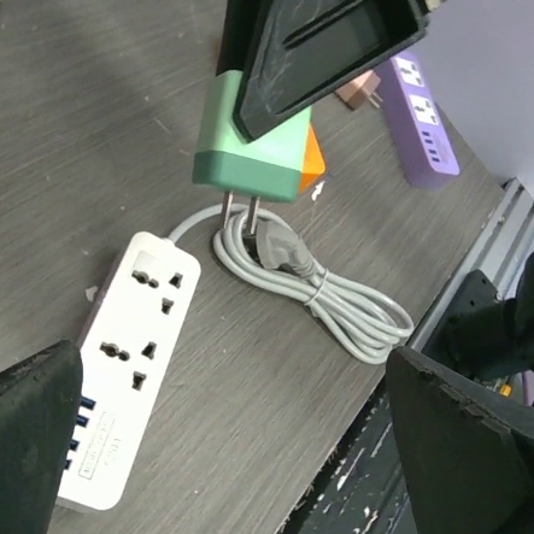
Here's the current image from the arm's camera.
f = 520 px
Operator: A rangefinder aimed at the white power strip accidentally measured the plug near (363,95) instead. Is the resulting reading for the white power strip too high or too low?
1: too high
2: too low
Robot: 1
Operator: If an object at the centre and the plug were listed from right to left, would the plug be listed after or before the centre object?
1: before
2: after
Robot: 1
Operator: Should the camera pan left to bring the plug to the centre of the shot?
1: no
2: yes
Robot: 1
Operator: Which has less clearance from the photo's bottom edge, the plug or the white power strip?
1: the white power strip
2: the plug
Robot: 1
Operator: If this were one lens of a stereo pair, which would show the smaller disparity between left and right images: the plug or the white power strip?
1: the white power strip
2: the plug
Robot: 2
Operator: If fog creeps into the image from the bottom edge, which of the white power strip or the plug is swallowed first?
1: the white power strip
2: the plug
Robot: 1
